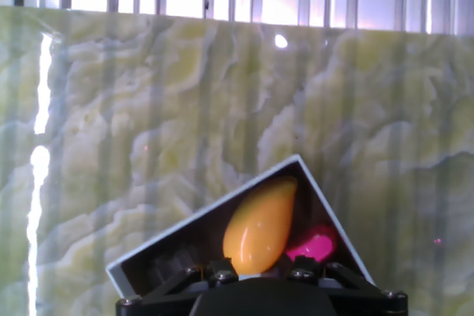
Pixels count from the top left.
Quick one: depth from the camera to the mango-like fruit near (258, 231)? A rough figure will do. 29 cm
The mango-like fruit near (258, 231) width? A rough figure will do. 4 cm
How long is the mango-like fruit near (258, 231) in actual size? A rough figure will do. 7 cm
